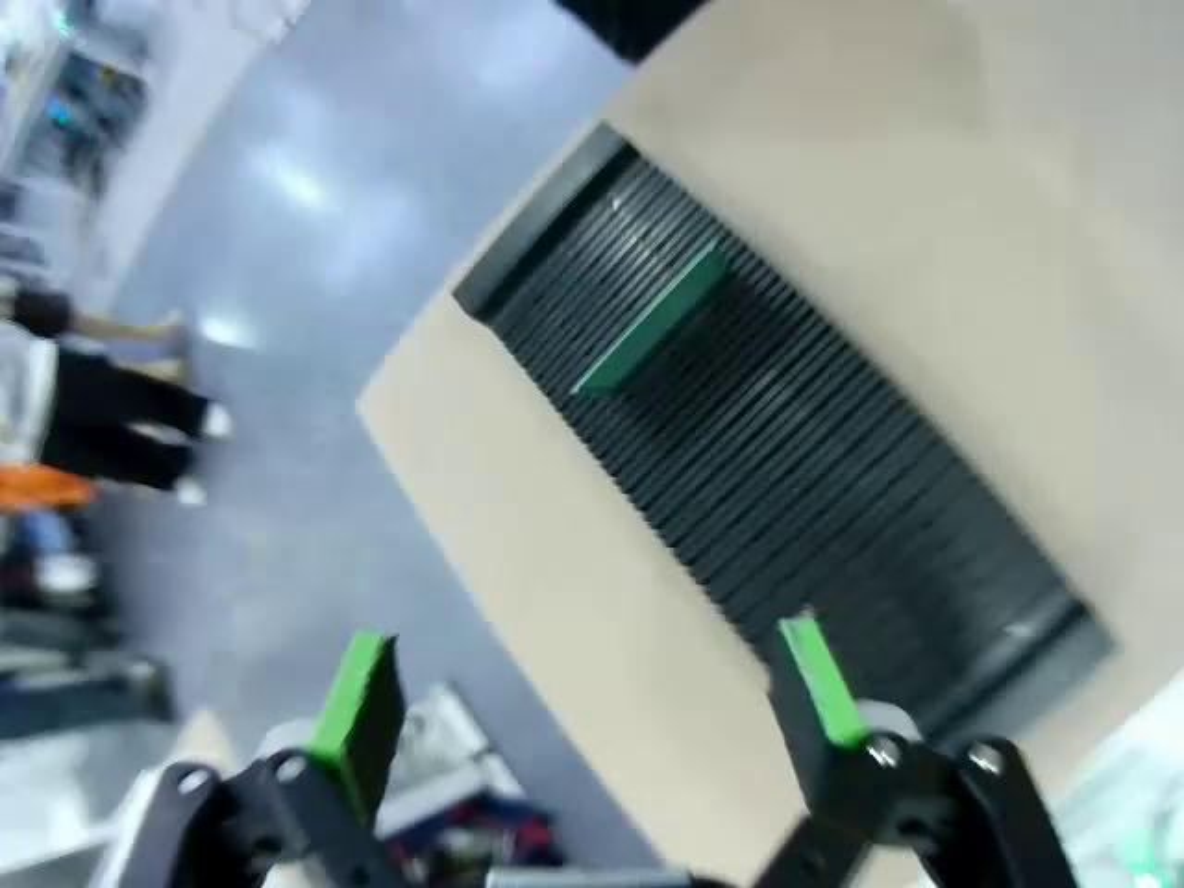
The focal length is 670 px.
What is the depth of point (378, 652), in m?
0.119
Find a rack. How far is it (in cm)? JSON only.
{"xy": [796, 472], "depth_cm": 39.3}
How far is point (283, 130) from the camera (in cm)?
224.2
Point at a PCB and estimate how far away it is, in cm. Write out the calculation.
Pixel: (652, 324)
Edges: (586, 393), (722, 254)
Span in pixels = √((722 - 586)² + (393 - 254)²) = 194 px
Real span ≈ 12.7 cm
Depth = focal length × real span / span in pixels = 670 × 12.7 / 194 = 43.9 cm
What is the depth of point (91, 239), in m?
3.227
